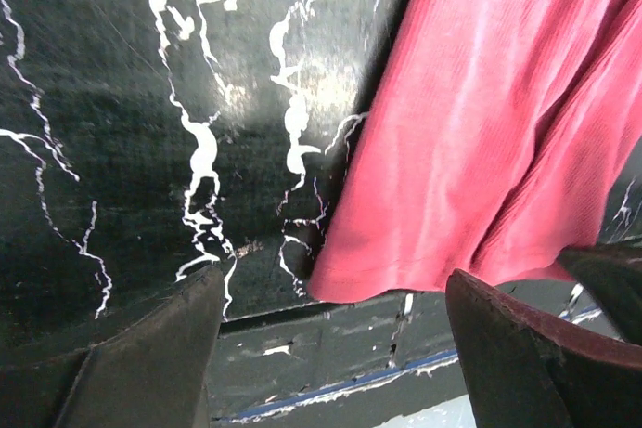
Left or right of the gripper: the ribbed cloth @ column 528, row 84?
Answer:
Right.
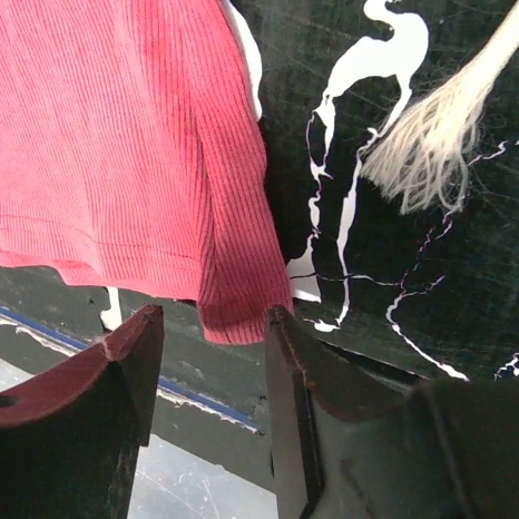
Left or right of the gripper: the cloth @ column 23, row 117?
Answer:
Left.
